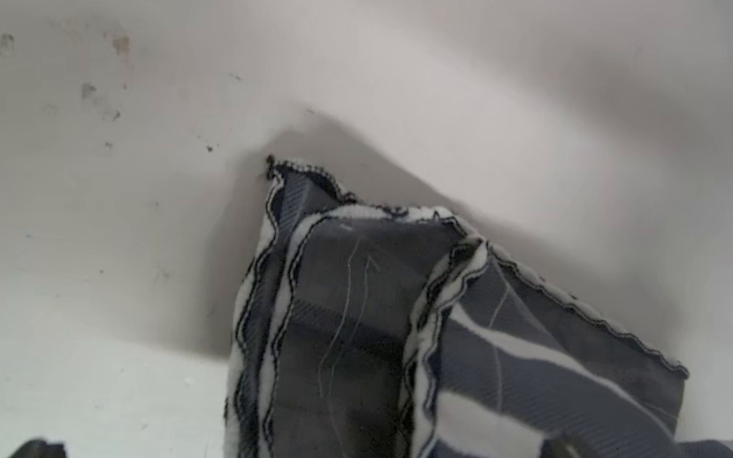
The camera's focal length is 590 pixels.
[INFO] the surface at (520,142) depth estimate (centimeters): 22.9
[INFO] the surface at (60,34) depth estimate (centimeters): 14.1
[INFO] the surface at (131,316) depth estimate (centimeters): 16.0
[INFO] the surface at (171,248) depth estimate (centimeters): 16.3
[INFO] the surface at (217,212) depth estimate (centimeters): 16.9
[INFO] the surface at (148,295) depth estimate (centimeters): 16.2
